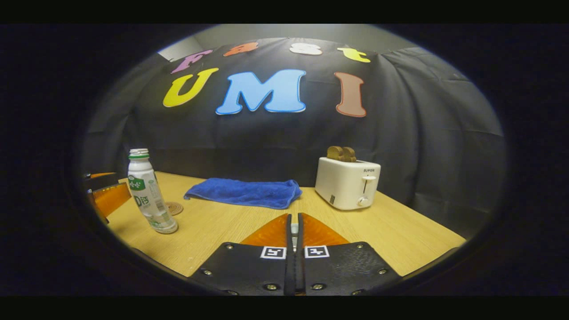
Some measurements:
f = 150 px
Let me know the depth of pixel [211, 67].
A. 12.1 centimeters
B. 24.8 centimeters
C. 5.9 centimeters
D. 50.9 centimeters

D. 50.9 centimeters

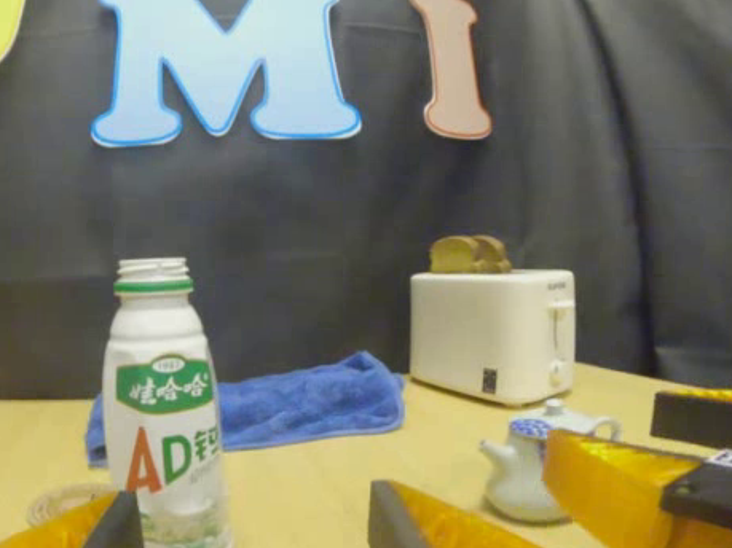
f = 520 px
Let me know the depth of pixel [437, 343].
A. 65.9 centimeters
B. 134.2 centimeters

A. 65.9 centimeters

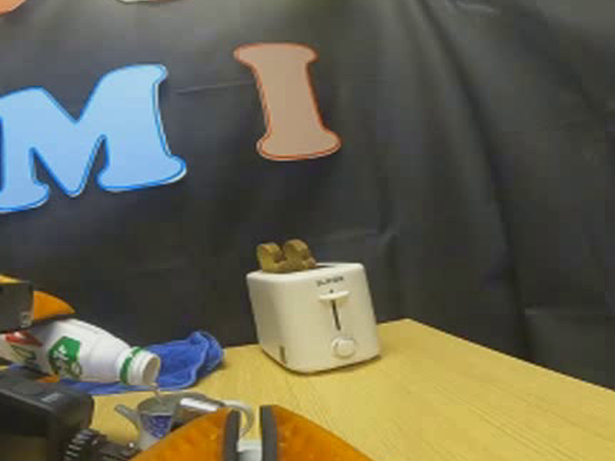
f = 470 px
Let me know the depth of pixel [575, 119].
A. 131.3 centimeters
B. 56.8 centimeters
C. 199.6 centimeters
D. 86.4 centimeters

B. 56.8 centimeters

